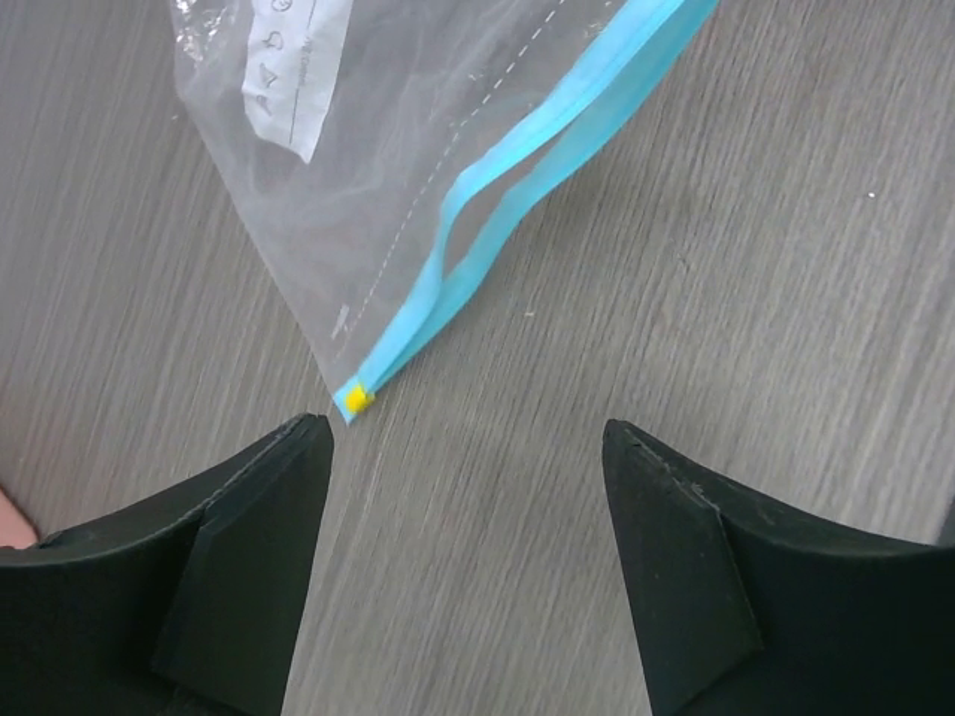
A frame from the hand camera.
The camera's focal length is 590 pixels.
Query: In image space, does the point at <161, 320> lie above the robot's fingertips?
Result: Yes.
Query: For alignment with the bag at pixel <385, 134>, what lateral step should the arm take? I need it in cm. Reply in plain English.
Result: The side offset from the fingertips to the bag at pixel <385, 134> works out to 4 cm to the left.
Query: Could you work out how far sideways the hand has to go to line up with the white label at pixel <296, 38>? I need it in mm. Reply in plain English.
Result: Measured sideways from the fingers, the position of the white label at pixel <296, 38> is 99 mm to the left.
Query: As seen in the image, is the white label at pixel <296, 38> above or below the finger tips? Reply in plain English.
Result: The white label at pixel <296, 38> appears above the finger tips in the image.
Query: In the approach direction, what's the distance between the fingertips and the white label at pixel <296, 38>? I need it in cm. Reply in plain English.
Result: Along the gripper's pointing direction, the white label at pixel <296, 38> lies ahead of the fingertips by 27 cm.
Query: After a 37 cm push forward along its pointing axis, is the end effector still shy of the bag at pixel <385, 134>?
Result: no
